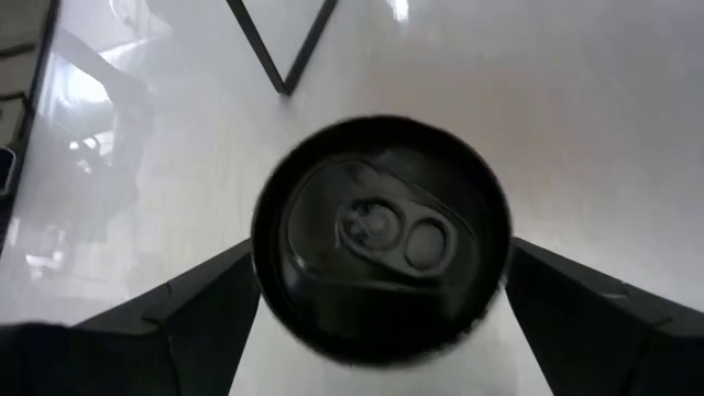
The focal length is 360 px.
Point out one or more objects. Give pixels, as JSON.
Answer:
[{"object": "upright can", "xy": [383, 238]}]

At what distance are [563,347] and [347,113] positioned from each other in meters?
0.22

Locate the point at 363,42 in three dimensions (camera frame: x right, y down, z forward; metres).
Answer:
(0.010, -0.128, 0.298)

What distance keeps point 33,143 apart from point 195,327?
0.37 metres

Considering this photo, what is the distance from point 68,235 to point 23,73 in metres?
0.20

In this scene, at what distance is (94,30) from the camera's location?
0.36 metres

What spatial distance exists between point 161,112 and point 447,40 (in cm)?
24.9

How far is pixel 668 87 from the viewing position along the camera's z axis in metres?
0.24

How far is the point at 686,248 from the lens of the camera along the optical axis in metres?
0.20

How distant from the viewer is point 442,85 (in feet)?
0.89

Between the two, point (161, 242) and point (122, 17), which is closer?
point (161, 242)

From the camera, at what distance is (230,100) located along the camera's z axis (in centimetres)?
29.9

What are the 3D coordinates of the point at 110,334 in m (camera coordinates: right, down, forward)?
(-0.032, 0.019, 0.047)

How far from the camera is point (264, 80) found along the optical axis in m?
0.30

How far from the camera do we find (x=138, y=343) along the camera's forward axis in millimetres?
52

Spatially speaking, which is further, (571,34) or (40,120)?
(40,120)

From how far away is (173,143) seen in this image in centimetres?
29.3

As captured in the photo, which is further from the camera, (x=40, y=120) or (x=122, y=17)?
(x=122, y=17)
